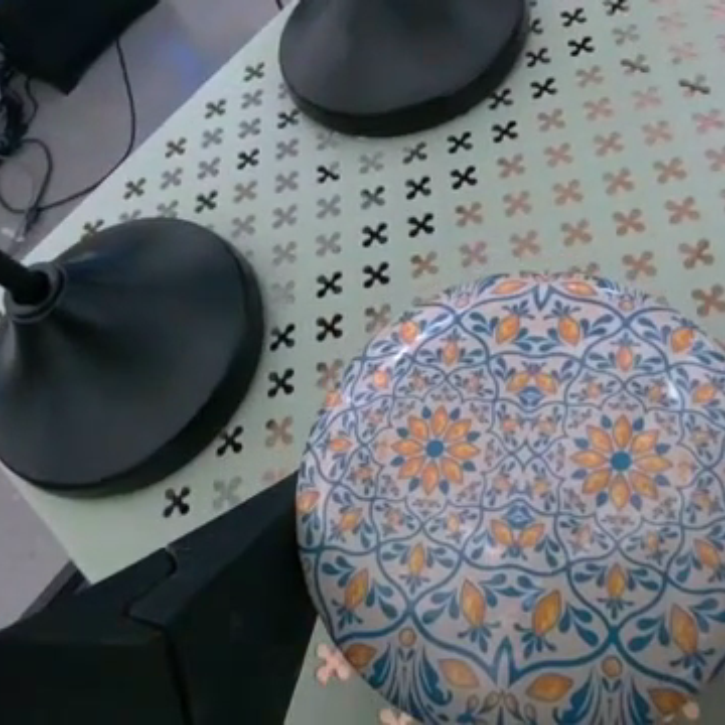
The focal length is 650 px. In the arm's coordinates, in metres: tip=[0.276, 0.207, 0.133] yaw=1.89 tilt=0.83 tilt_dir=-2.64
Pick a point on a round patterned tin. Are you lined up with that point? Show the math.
Round patterned tin: at (542, 502)
Where the gripper would land if lowered straight down: (520, 482)
Gap right in the image ≈ 0.005 m
Gap up in the image ≈ -0.009 m
Image right, in the arm's axes = (cos(yaw), sin(yaw)) = (cos(1.89), sin(1.89)) = (-0.314, 0.949)
Image up, in the arm's axes = (-sin(yaw), cos(yaw)) = (-0.949, -0.314)
Move = gap right × image right + gap up × image up = 0.005 × (-0.314, 0.949) + (-0.009) × (-0.949, -0.314) = (0.007, 0.008) m
Goal = tip + move = (0.276, 0.207) + (0.007, 0.008) = (0.283, 0.215) m
Length of the move = √(0.007² + 0.008²) = 0.011 m
Lined up (within 0.02 m)? 0.011 < 0.02, so yes
